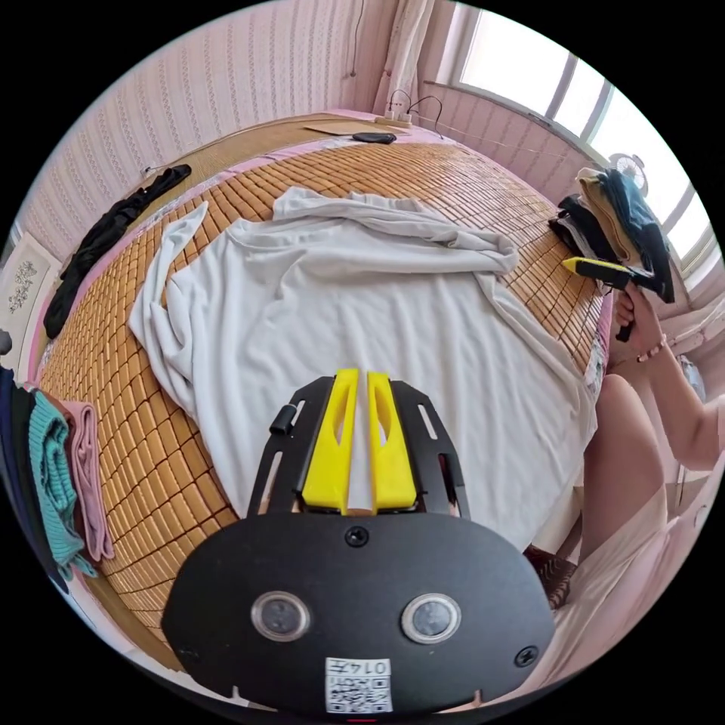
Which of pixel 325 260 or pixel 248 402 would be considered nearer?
pixel 248 402

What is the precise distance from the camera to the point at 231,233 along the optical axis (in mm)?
239

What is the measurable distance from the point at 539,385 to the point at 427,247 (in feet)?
0.764

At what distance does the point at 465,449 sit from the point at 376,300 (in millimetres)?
182

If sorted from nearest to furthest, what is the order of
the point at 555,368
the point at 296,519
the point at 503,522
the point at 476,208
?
the point at 296,519
the point at 503,522
the point at 555,368
the point at 476,208

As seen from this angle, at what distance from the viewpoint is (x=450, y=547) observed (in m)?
0.042

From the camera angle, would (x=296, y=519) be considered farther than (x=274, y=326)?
No

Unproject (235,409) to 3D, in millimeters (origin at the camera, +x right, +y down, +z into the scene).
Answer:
(-119, 36, 172)

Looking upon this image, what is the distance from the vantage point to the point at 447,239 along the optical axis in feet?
0.852

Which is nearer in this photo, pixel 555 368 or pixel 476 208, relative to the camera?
pixel 555 368

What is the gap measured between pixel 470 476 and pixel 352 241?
1.017ft

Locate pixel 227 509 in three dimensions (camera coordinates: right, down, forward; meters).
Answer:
(-0.130, 0.131, 0.150)

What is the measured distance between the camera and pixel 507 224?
0.330m

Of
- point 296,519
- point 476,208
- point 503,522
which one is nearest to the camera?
point 296,519

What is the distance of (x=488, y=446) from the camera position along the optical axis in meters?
0.186

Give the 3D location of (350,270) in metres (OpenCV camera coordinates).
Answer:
(-0.018, -0.120, 0.242)

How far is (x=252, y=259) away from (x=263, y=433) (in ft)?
0.717

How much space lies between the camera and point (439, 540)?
4.4 cm

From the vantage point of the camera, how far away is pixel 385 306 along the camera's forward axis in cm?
22.7

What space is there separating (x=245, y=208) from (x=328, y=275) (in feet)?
0.806

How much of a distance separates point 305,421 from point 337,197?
1.271ft

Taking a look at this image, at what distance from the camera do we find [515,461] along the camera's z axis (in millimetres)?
183

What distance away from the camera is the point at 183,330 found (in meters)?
0.177
